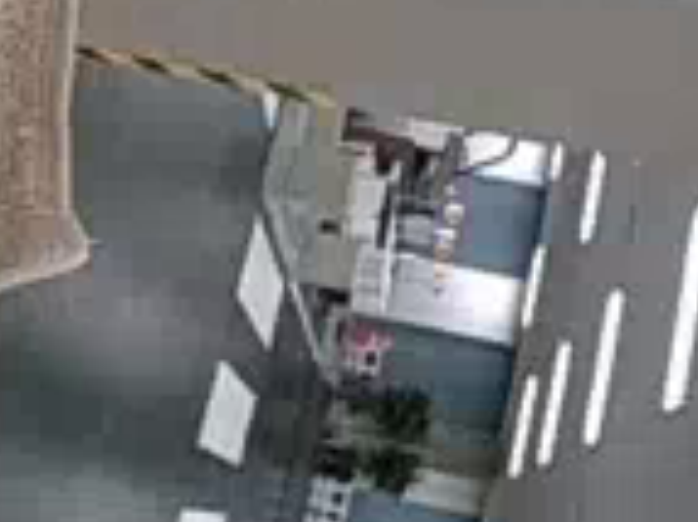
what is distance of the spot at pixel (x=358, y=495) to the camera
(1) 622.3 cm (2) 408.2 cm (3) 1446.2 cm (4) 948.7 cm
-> 3
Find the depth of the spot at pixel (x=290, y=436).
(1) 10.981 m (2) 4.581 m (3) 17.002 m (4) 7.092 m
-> 1
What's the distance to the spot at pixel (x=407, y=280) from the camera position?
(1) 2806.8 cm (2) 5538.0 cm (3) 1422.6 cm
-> 3
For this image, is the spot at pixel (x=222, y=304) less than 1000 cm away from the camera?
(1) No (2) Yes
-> 2
